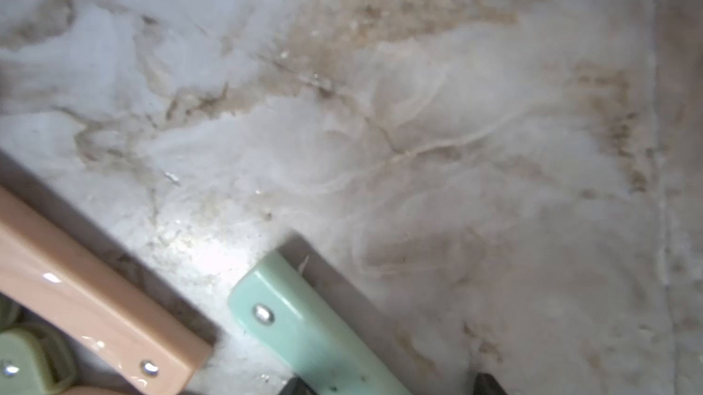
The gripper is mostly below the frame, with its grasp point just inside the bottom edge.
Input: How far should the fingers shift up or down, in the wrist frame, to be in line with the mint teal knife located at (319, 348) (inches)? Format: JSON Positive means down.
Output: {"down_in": -0.8}
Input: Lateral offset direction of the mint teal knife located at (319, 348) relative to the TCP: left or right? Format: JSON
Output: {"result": "left"}
